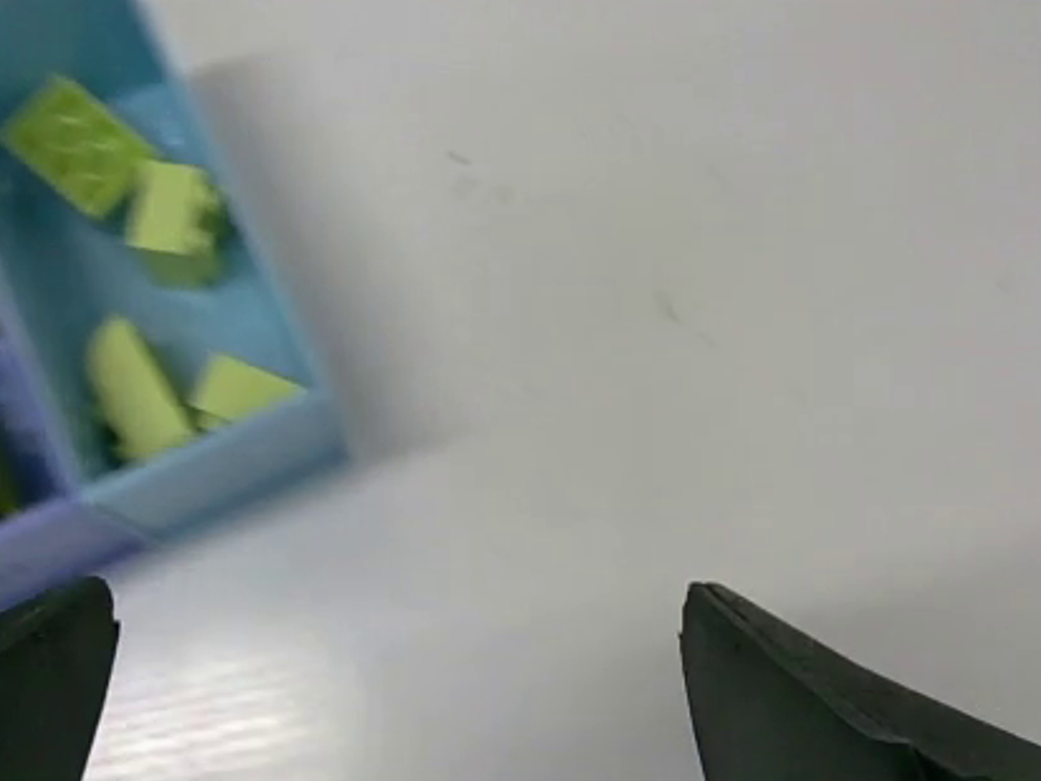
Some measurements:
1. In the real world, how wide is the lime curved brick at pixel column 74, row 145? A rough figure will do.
3 cm
